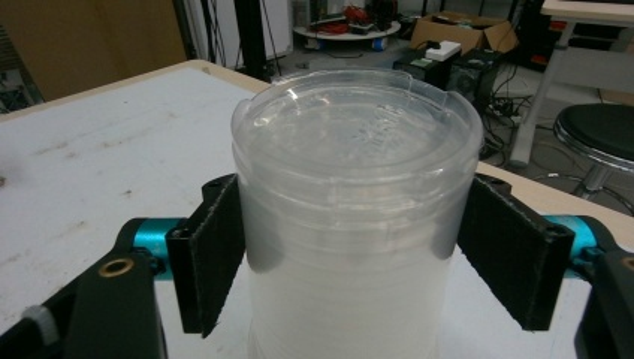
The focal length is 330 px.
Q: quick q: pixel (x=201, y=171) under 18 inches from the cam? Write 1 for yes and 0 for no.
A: 1
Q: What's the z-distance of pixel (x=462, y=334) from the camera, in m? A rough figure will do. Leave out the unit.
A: 0.21
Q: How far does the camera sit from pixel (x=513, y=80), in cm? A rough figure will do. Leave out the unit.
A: 214
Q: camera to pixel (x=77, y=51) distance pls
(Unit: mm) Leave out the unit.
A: 1579
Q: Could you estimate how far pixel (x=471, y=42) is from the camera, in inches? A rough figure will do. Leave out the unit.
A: 82
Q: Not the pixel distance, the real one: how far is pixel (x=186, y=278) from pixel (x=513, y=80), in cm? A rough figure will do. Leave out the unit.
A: 256
